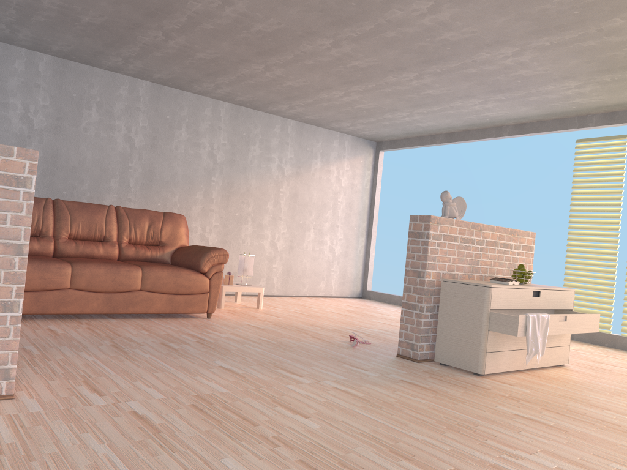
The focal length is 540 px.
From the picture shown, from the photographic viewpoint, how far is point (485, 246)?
14.1 feet

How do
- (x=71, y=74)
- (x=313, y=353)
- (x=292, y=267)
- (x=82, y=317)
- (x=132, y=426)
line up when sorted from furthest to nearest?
(x=292, y=267)
(x=71, y=74)
(x=82, y=317)
(x=313, y=353)
(x=132, y=426)

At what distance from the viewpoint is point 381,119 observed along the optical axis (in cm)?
707

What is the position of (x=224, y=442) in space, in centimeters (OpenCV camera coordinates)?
(-33, 78, 203)

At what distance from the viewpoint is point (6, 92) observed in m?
5.41

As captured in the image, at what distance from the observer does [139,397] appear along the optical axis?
2.47 metres

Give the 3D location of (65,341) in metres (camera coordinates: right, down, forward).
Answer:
(-1.59, 0.68, 3.47)

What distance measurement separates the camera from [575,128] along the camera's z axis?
6.07 metres

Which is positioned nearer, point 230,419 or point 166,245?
point 230,419

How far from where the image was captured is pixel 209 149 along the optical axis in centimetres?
680

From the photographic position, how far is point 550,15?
3689 millimetres

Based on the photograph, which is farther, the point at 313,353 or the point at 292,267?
the point at 292,267

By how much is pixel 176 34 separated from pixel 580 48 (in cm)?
330

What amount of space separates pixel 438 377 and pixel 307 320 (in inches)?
85.4

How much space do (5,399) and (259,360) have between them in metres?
1.53

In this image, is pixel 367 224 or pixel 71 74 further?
pixel 367 224

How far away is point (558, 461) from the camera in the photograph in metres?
2.16

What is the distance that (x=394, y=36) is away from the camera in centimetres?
430

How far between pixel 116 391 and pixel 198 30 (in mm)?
3197

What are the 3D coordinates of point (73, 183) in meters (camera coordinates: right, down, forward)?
(-2.58, -0.56, 5.84)

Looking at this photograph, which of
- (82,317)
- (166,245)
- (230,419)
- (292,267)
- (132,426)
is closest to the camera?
(132,426)

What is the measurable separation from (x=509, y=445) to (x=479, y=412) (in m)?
0.45

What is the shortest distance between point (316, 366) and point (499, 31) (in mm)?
2774
